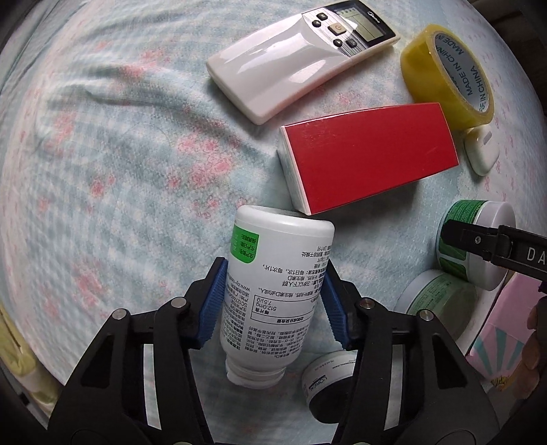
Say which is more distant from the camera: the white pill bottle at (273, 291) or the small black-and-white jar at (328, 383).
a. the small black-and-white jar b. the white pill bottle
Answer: a
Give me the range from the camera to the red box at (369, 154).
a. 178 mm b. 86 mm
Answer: b
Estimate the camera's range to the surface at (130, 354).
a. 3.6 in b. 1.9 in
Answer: b
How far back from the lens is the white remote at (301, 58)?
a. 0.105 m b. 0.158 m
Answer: a
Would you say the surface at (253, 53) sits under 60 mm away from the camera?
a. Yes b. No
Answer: b
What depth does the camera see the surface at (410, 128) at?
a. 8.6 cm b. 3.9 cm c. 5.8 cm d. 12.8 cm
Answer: a
